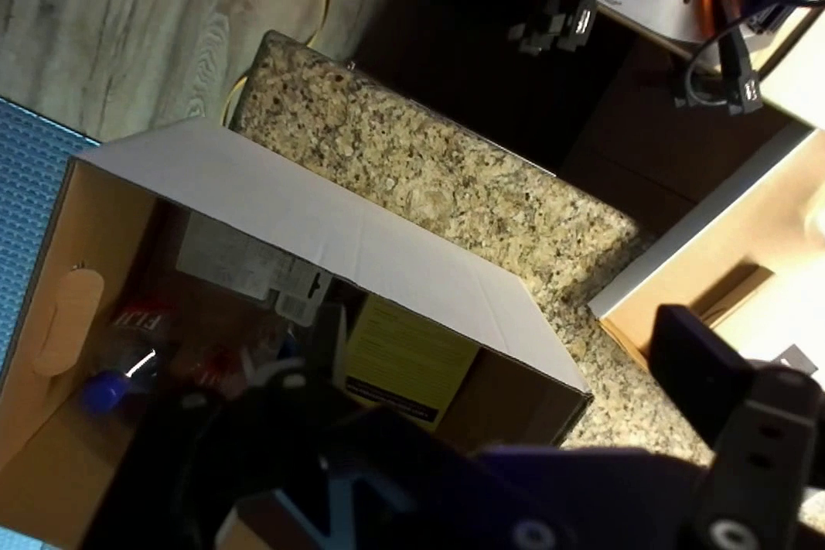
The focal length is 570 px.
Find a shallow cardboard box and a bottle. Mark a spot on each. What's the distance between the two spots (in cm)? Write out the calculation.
Shallow cardboard box: pixel (188, 165), depth ≈ 41.9 cm
Bottle: pixel (136, 350), depth ≈ 54.7 cm
Offset in the image plane ≈ 18.1 cm
Depth offset = 54.7 - 41.9 = 12.8 cm
Total distance = sqrt(offset in the image plane^2 + depth offset^2) = sqrt(18.1^2 + 12.8^2) = 22.2 cm
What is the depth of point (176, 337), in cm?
63.1
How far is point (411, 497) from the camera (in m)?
0.08
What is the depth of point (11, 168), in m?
1.42
